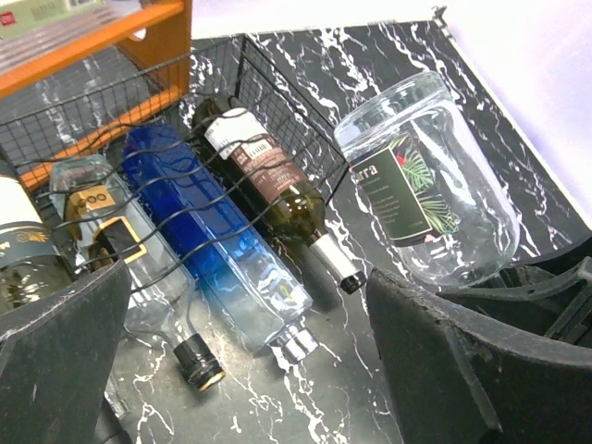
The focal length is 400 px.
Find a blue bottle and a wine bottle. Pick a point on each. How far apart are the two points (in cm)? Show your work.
Blue bottle: pixel (249, 282), depth ≈ 39.3 cm
Wine bottle: pixel (246, 153), depth ≈ 46.5 cm
Difference across the image ≈ 14.0 cm
Depth difference = 46.5 − 39.3 = 7.2 cm
Distance = √(difference across the image² + depth difference²) = √(14.0² + 7.2²) = 15.7 cm
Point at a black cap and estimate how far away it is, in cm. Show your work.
Location: (203, 372)
Opposite edges: (182, 342), (212, 385)
Size in the image = √((212 − 182)² + (385 − 342)²) = 52 px
Physical size ≈ 4.7 cm
Depth = focal length × physical size / size in the image = 400 × 4.7 / 52 = 36.2 cm
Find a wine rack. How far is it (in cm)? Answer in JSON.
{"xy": [148, 97], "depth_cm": 58.5}
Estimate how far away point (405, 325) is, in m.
0.112
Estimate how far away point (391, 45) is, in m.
0.733
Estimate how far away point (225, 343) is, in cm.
44.0
